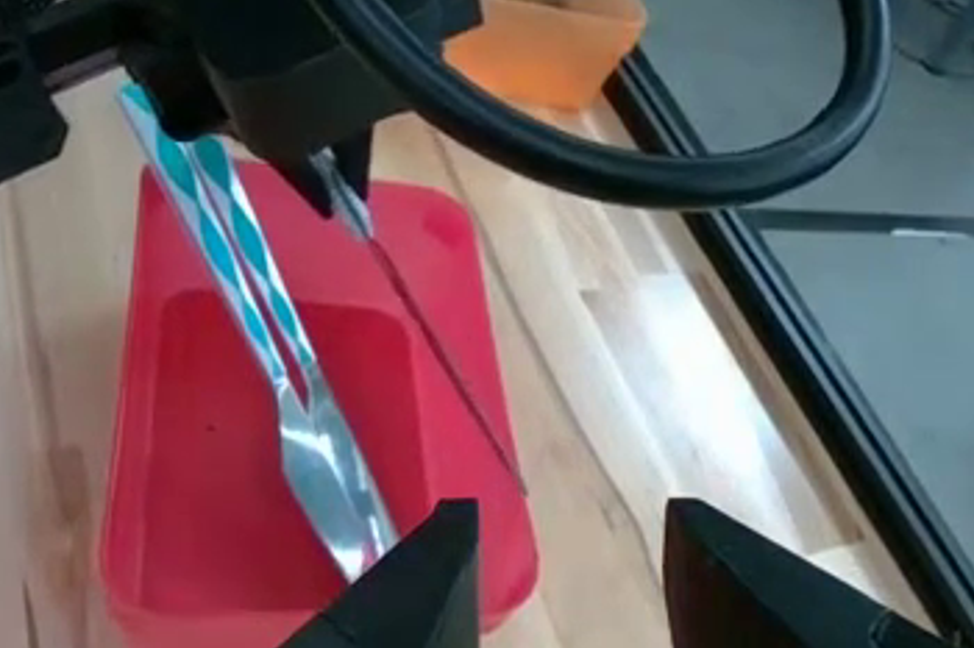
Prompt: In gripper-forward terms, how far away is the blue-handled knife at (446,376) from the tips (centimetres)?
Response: The blue-handled knife at (446,376): 25.4 centimetres.

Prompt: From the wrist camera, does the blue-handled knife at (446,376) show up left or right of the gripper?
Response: Left, I think.

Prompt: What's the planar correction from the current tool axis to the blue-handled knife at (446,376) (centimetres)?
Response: Move the gripper 3.6 centimetres left and 6.9 centimetres down.

